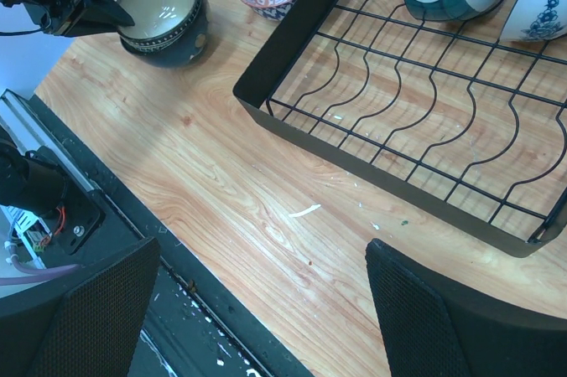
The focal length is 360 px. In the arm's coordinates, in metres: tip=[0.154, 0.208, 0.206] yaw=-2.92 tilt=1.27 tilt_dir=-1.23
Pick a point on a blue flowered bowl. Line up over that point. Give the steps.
Blue flowered bowl: at (542, 20)
Where the gripper would land: (353, 297)
Offset right in the image ≈ 0.168 m
Offset up in the image ≈ 0.182 m
Image right, in the arm's axes = (cos(yaw), sin(yaw)) = (cos(-2.92), sin(-2.92)) = (-0.976, -0.220)
Image up, in the arm's axes = (-sin(yaw), cos(yaw)) = (0.220, -0.976)
Move = offset right × image right + offset up × image up = 0.168 × (-0.976, -0.220) + 0.182 × (0.220, -0.976) = (-0.124, -0.215) m
Target = tip + move = (0.154, 0.208) + (-0.124, -0.215) = (0.030, -0.007) m
Distance to move = √((-0.124)² + (-0.215)²) = 0.248 m
Lined up to begin with (within 0.02 m)? 0.248 ≥ 0.02, so no
